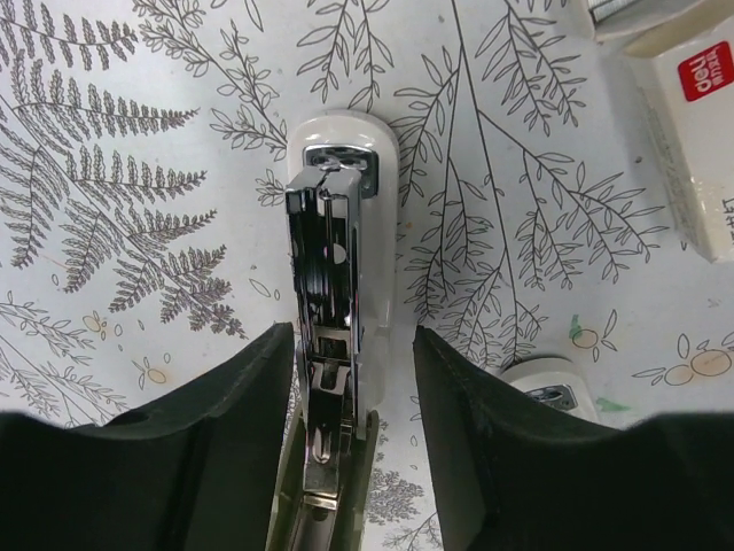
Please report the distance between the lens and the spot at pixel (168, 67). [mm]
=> 117 millimeters or so.
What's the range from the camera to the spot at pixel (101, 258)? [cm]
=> Roughly 15.8 centimeters from the viewpoint.
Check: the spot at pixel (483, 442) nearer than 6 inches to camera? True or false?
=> true
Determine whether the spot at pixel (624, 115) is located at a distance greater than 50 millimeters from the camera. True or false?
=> true
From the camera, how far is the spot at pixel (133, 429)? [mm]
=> Roughly 62 millimeters.
